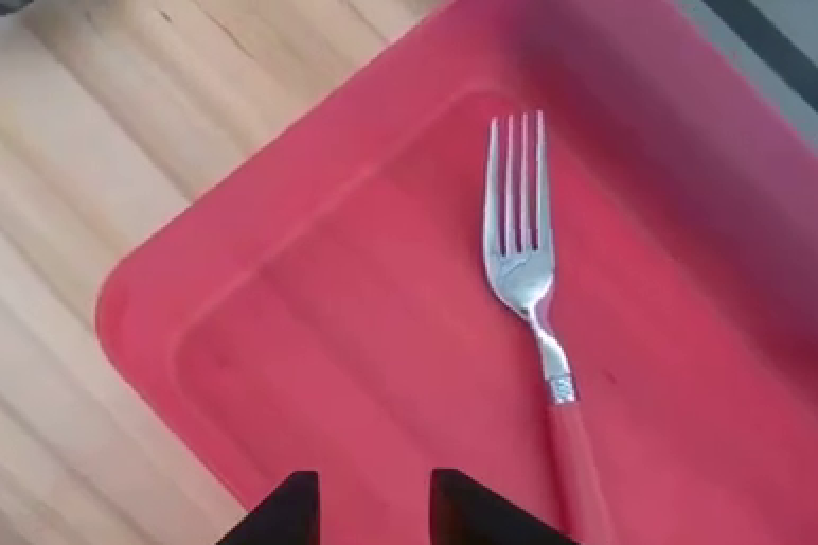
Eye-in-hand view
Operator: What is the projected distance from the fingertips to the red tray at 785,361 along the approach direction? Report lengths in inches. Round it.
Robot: about 6 in
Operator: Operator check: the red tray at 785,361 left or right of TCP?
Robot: right
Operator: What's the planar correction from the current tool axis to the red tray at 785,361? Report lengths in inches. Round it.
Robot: right 6 in, then down 1 in
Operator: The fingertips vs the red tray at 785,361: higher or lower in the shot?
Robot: lower
